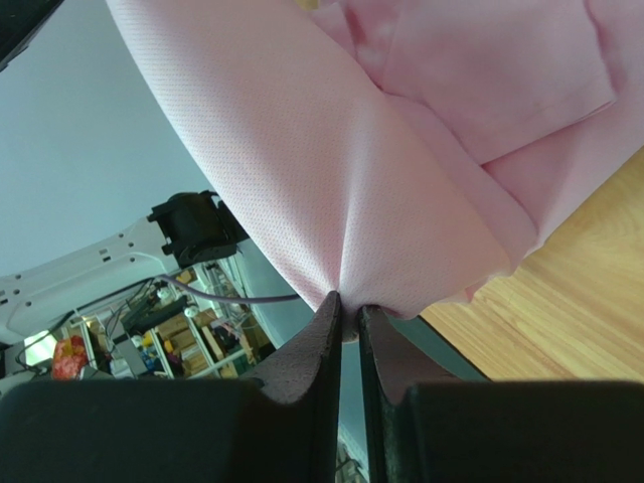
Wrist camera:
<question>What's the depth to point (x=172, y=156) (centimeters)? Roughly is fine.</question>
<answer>roughly 84cm</answer>
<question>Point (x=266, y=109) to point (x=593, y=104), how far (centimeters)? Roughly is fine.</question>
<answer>roughly 13cm</answer>
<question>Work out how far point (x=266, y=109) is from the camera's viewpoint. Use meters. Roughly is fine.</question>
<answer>roughly 0.15m</answer>
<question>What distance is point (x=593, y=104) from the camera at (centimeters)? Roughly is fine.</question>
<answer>roughly 16cm</answer>
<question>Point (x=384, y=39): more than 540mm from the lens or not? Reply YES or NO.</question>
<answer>NO</answer>
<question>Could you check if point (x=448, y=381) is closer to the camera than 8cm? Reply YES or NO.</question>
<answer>YES</answer>
